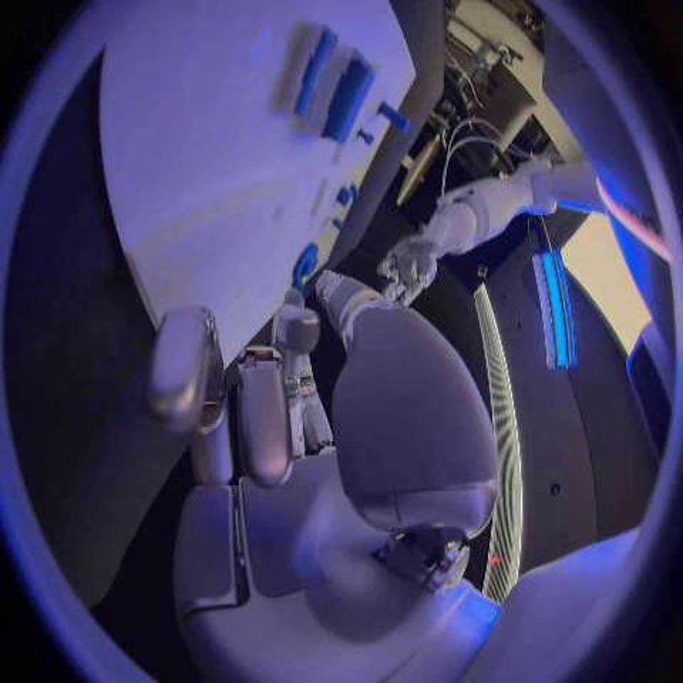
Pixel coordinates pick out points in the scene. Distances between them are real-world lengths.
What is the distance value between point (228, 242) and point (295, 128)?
0.296 feet

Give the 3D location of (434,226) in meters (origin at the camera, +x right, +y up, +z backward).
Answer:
(0.192, 0.179, -0.322)

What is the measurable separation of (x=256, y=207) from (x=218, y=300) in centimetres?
8.0

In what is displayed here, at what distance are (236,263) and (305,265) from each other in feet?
0.523

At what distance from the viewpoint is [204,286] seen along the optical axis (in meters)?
0.133

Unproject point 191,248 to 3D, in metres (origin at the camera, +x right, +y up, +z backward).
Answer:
(-0.097, 0.050, -0.101)

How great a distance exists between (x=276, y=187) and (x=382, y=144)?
267 mm

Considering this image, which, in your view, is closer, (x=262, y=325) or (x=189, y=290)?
(x=189, y=290)

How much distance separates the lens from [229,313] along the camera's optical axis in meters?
0.199

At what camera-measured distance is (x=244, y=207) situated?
4.87 inches

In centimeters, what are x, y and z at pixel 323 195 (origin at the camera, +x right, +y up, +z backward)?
(-1.7, 15.6, -22.8)

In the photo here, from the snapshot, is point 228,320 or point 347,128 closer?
point 347,128

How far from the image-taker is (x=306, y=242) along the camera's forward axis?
0.286 m

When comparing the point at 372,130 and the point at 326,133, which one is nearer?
the point at 326,133

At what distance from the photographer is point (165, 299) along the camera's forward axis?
0.329 ft

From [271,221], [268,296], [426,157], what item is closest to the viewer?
[271,221]

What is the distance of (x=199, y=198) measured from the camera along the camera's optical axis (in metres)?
0.085

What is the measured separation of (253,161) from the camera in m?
0.103

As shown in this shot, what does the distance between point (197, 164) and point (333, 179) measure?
0.190m

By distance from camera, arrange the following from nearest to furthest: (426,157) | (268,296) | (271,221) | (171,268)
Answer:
(171,268) → (271,221) → (268,296) → (426,157)

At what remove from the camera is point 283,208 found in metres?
0.173

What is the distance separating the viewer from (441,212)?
0.317 m

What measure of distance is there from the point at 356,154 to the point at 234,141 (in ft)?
0.659
